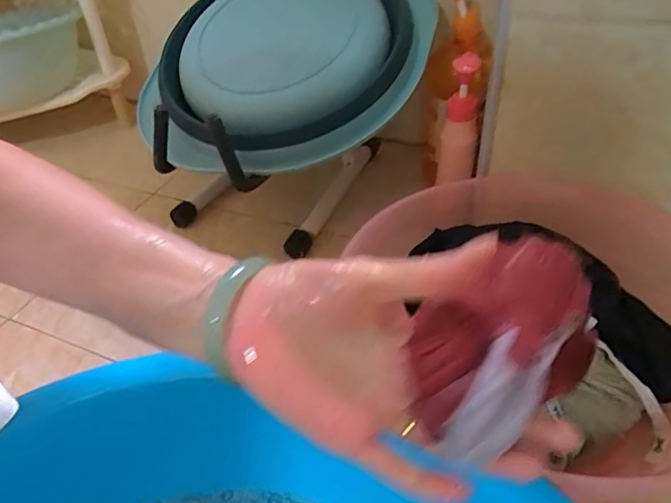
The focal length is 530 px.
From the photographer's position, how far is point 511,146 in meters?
0.625

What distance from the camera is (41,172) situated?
29.6cm

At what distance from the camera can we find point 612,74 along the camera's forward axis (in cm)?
54.3

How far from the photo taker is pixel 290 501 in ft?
1.322

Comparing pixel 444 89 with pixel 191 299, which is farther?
pixel 444 89

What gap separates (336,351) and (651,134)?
47.7cm

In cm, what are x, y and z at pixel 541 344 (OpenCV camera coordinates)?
(9.0, 4.1, 23.9)

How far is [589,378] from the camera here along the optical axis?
0.455m

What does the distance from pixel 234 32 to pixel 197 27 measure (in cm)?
5.1

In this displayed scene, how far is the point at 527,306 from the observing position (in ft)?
0.825

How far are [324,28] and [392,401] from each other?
0.567 m

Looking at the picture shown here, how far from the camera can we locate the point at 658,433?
1.589 feet

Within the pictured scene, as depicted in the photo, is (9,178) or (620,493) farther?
(620,493)

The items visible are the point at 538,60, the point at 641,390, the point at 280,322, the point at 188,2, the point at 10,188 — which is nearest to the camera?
the point at 280,322

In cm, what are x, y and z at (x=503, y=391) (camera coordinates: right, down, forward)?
(7.0, 5.8, 22.6)

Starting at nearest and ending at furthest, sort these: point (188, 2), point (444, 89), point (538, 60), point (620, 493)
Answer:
point (620, 493) → point (538, 60) → point (444, 89) → point (188, 2)

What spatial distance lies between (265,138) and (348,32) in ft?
0.634

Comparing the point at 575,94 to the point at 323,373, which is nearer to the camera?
the point at 323,373

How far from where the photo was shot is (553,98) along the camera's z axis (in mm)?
580

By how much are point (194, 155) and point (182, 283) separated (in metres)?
0.431

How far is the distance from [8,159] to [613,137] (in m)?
0.565

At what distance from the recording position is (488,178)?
0.591 m

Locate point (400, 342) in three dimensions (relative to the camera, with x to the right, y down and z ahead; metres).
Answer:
(0.032, 0.045, 0.266)
